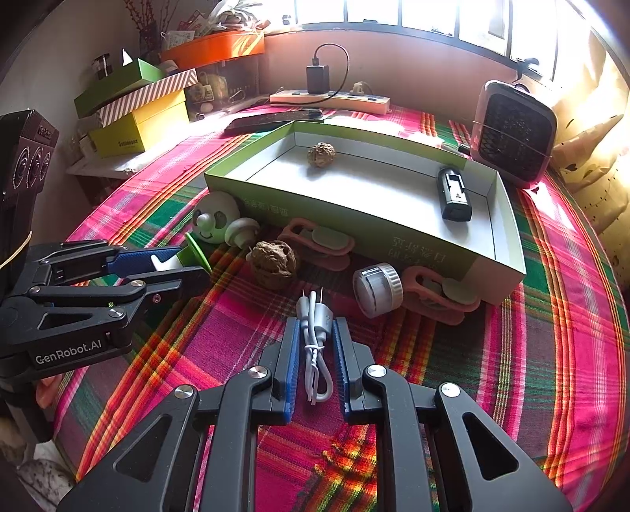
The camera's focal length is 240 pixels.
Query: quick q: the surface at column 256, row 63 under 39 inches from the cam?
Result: Yes.
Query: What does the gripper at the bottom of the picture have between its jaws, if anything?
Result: A bundled white cable is between its jaws.
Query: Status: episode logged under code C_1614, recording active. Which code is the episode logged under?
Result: Code C_1614
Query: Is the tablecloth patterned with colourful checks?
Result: Yes, it's a bright plaid.
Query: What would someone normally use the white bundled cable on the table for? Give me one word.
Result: Charging
